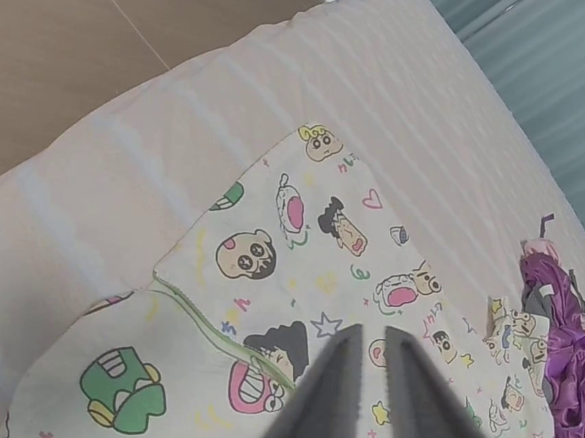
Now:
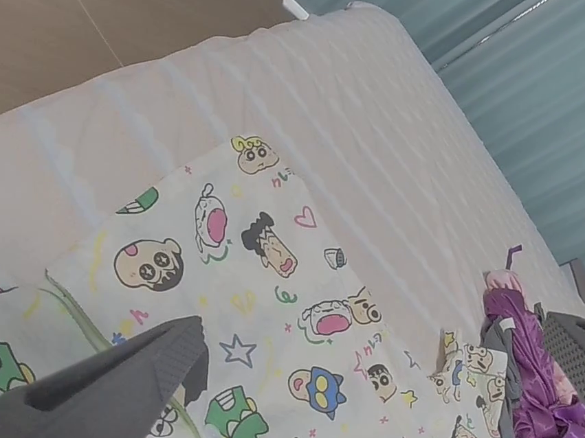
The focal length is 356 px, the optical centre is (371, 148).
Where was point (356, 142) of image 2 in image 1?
[401, 122]
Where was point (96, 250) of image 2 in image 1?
[198, 247]
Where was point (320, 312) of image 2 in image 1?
[390, 285]
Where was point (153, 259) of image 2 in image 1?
[250, 250]
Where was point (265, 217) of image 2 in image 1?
[335, 202]
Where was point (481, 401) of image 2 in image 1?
[526, 362]
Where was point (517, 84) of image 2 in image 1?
[542, 53]
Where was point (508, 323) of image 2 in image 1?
[547, 289]
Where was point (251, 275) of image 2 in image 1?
[330, 256]
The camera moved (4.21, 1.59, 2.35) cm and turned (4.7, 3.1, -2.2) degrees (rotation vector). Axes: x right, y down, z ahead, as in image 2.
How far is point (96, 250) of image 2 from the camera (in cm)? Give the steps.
In image 1: (198, 247)
Lens distortion: too large to triangulate
Estimated depth ≈ 18.7 cm
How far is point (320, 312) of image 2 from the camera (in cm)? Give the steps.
In image 1: (390, 285)
Lens distortion: too large to triangulate
Estimated depth ≈ 31.1 cm
